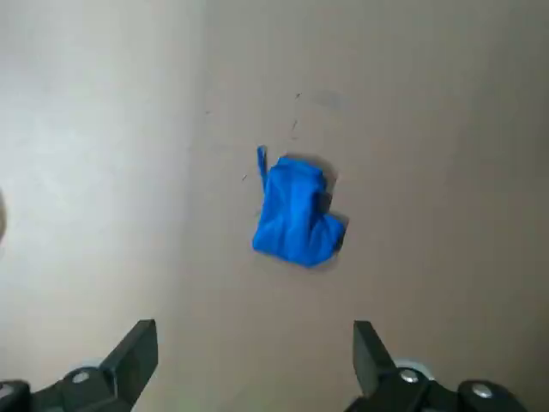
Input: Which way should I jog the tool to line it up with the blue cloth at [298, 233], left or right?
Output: Right
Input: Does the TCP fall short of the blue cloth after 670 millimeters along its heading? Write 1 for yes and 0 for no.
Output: 0
